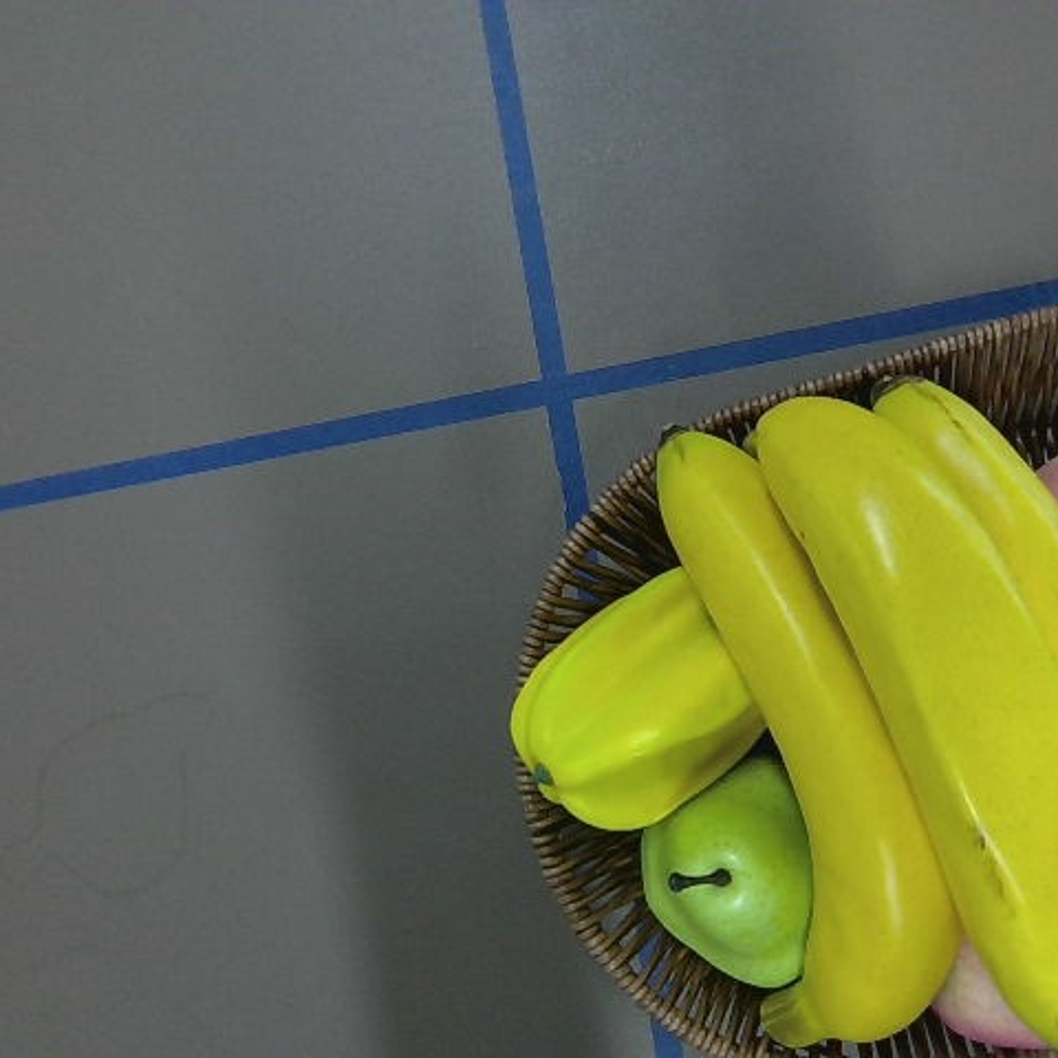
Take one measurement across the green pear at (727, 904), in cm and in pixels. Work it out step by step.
True size ≈ 6.0 cm
Edge pixels: (727, 776), (727, 975)
Size in pixels = 975 − 776 = 199 px
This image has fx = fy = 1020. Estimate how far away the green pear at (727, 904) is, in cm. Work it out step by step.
Depth = focal length × true size ÷ size in pixels = 1020 × 6.0 ÷ 199 = 30.8 cm
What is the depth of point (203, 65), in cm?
40.9
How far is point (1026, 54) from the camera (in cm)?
38.0
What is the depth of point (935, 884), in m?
0.270
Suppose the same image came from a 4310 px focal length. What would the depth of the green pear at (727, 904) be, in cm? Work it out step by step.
Depth = focal length × true size ÷ size in pixels = 4310 × 6.0 ÷ 199 = 129.9 cm
